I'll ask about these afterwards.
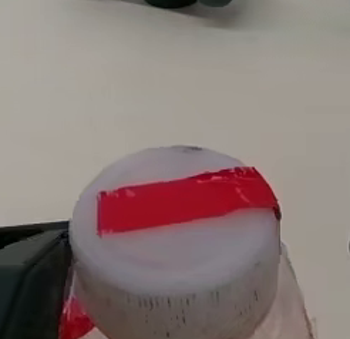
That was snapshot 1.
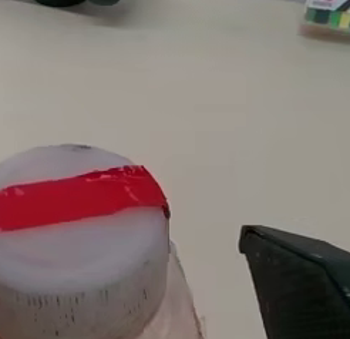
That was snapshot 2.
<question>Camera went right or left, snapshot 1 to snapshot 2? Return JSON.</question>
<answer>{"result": "right"}</answer>
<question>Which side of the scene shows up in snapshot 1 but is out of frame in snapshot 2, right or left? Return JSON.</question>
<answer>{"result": "left"}</answer>
